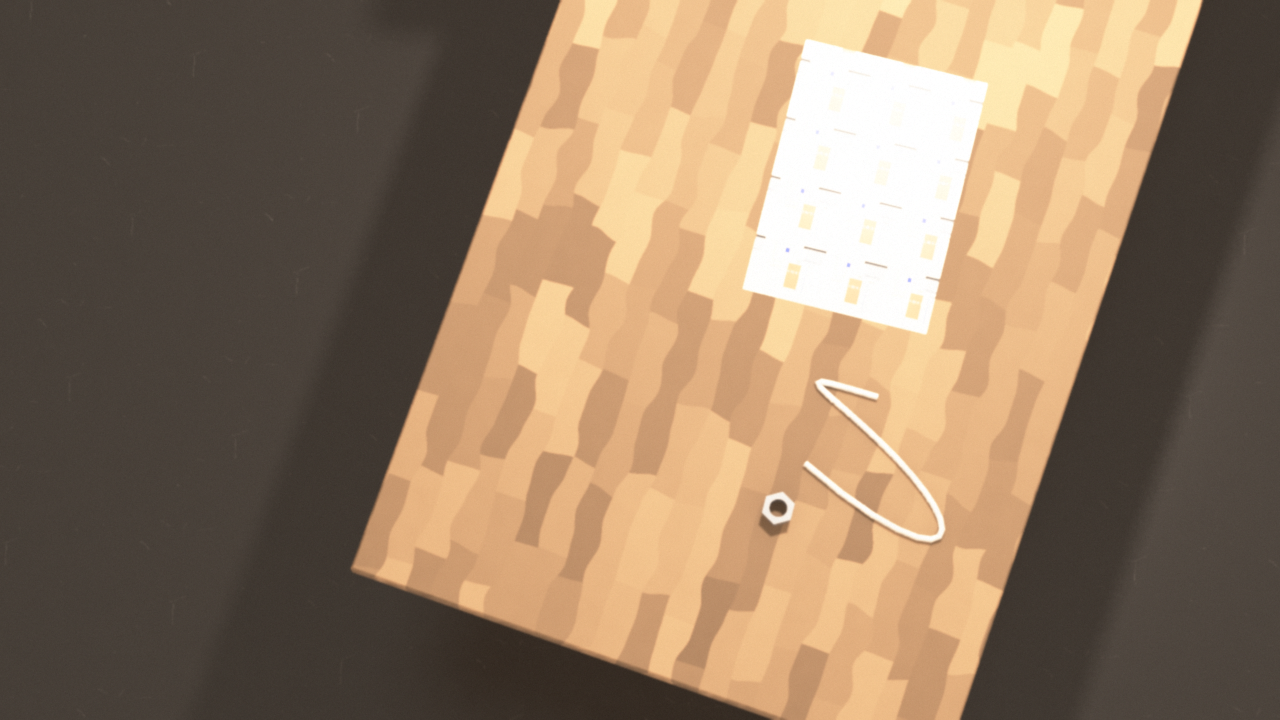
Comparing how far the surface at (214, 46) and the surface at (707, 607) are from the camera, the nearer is the surface at (707, 607).
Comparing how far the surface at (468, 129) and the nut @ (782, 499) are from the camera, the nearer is the nut @ (782, 499).
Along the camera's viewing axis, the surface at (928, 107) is 15.5ft out.
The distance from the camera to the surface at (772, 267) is 15.4ft.
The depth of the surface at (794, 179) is 15.4ft.
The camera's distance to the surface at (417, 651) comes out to 17.2ft.
